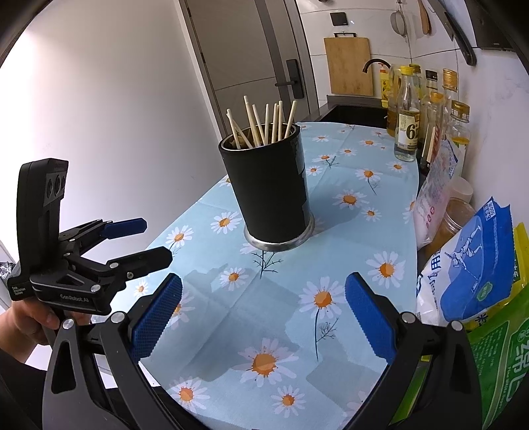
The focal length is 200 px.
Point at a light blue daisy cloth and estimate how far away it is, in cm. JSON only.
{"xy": [263, 344], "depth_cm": 20.5}
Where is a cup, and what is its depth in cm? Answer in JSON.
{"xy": [267, 176], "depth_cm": 23.3}
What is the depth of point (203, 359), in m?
0.198
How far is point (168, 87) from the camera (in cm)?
120.1
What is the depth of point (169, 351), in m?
0.209
